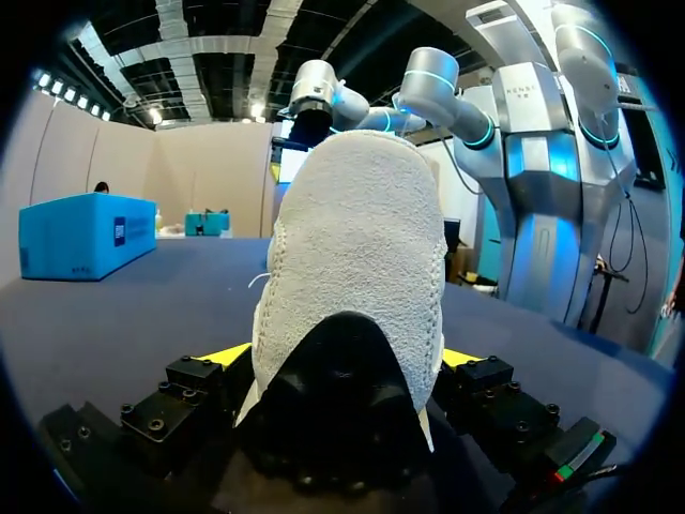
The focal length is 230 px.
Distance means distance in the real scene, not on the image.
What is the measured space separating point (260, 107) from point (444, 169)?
3.93 m

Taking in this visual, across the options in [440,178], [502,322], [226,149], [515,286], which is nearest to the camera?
[502,322]

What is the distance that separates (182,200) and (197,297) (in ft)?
7.45

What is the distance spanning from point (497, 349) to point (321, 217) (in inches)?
8.17

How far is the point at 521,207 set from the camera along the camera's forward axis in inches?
19.24

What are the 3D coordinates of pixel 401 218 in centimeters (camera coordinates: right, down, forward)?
(1.9, -1.4, 6.8)

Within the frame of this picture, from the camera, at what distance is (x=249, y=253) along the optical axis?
578mm

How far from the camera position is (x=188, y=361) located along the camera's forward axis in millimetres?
68

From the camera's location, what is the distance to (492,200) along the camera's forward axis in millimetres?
569

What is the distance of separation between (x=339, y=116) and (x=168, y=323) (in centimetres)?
55.0

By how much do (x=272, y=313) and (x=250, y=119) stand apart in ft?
18.24

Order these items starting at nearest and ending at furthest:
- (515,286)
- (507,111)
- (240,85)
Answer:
(507,111) → (515,286) → (240,85)

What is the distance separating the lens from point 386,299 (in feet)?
0.21

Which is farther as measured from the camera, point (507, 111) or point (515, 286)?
point (515, 286)

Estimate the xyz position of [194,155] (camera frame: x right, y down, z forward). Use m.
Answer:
(-1.520, -1.108, 1.798)

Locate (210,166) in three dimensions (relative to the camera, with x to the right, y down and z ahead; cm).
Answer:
(-132.9, -97.9, 188.2)

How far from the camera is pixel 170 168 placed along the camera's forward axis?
173.3cm

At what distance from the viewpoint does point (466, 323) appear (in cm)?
23.0

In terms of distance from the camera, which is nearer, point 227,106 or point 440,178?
point 440,178

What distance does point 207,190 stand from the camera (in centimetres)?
191.9

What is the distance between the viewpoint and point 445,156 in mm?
2894

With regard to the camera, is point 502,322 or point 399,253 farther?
point 502,322
